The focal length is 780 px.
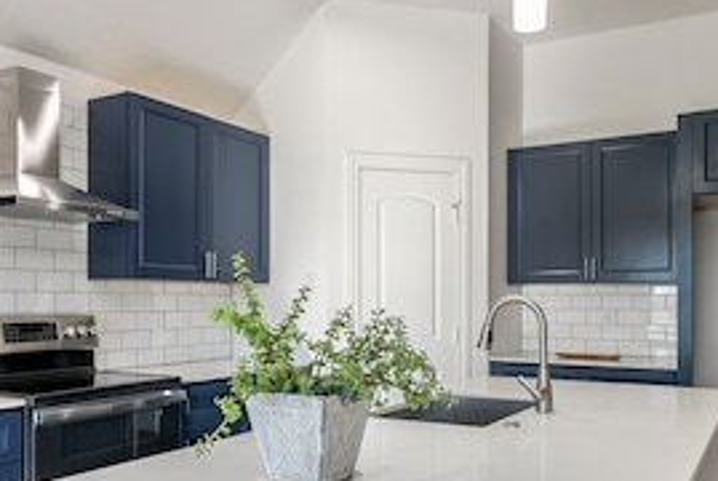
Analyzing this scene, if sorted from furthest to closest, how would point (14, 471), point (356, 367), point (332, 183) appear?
point (332, 183)
point (14, 471)
point (356, 367)

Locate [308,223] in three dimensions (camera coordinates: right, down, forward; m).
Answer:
(-0.30, -0.09, 4.66)

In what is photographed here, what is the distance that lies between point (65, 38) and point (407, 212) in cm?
204

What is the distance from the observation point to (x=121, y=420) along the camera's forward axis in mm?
3214

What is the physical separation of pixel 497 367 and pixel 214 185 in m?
1.94

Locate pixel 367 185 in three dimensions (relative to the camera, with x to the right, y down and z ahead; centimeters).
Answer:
(5, -31, 459)

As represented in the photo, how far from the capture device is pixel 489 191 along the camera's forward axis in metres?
4.85

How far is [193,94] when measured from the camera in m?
4.68

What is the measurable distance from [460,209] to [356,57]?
108 centimetres

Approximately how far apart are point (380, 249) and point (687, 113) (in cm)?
190

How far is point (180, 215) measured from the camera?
4.10m

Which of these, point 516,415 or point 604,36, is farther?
point 604,36

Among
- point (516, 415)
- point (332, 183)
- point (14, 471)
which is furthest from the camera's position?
point (332, 183)

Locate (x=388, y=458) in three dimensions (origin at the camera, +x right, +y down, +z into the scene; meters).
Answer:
(0.07, 0.48, 1.68)

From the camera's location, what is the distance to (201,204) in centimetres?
424

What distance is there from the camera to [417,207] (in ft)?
15.3

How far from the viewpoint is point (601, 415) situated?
2.30 meters

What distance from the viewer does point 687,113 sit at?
447 centimetres

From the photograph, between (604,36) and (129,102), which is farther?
(604,36)

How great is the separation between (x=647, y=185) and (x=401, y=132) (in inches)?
57.1

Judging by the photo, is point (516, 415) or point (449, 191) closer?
point (516, 415)

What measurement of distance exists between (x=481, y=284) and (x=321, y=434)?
11.3ft

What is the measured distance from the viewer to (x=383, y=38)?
4.70 m
